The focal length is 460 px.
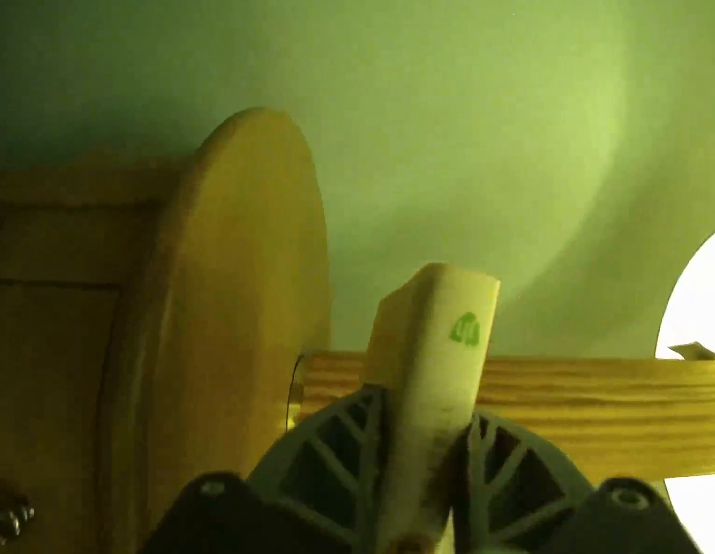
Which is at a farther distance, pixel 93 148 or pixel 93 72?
pixel 93 148

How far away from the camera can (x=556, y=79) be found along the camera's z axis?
50.4 centimetres

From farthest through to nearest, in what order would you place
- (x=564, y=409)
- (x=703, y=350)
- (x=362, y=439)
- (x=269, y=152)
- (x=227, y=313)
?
(x=703, y=350)
(x=564, y=409)
(x=269, y=152)
(x=227, y=313)
(x=362, y=439)

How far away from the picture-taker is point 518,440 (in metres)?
0.099

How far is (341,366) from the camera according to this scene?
1.349ft

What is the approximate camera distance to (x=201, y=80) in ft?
1.849

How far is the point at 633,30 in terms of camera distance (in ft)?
1.456

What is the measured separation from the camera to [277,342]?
35.8 centimetres

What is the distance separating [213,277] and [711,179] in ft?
2.250

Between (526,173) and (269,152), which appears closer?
(269,152)

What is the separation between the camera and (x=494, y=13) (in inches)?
18.14

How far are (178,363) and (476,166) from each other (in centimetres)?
51.1

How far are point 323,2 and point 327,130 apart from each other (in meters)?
0.159

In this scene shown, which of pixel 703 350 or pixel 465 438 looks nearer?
pixel 465 438

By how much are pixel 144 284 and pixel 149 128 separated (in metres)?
0.515

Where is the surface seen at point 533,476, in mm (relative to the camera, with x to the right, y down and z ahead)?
(37, 42, 90)

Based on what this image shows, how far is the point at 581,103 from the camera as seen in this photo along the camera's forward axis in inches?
20.52

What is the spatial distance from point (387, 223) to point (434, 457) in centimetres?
61.3

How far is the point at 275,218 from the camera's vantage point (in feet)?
1.127

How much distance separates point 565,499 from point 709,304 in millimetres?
624

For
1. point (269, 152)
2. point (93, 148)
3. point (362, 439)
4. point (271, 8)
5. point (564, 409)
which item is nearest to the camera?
point (362, 439)

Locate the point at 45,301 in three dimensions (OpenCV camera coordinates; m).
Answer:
(-0.150, 0.012, 0.216)

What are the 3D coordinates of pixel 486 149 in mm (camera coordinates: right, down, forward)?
(169, -171, 588)
